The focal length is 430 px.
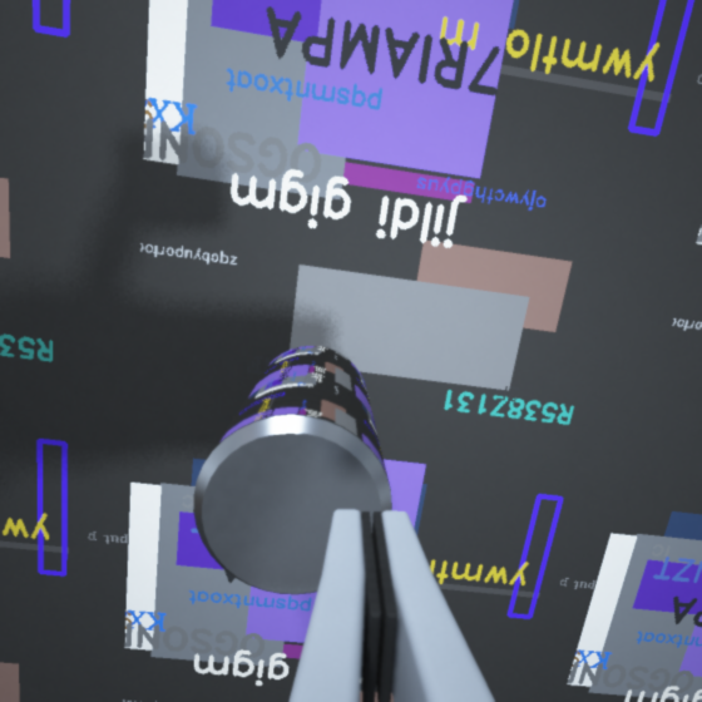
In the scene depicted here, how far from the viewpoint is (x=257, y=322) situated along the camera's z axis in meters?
0.248

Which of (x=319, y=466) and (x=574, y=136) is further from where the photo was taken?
(x=574, y=136)

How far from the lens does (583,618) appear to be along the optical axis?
29.8 cm

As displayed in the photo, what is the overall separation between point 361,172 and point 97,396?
200 mm

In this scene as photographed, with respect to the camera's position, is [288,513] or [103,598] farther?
[103,598]

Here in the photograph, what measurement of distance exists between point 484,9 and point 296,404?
22.3 centimetres

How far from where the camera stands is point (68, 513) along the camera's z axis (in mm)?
268

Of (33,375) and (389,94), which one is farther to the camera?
(33,375)

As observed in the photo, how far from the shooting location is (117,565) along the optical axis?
0.277 metres

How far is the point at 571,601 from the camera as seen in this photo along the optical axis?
29.5cm

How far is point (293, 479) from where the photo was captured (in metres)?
0.136

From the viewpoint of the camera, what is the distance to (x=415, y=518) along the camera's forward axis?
27.7 centimetres

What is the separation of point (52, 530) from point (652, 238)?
40.3 centimetres

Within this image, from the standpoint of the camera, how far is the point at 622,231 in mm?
244

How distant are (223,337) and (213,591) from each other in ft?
0.560

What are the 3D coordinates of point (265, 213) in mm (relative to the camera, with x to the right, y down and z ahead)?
(-47, -75, 235)

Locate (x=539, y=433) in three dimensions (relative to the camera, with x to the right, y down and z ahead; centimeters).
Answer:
(11.8, 5.1, 26.8)

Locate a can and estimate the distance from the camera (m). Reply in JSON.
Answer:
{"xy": [291, 471], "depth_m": 0.135}
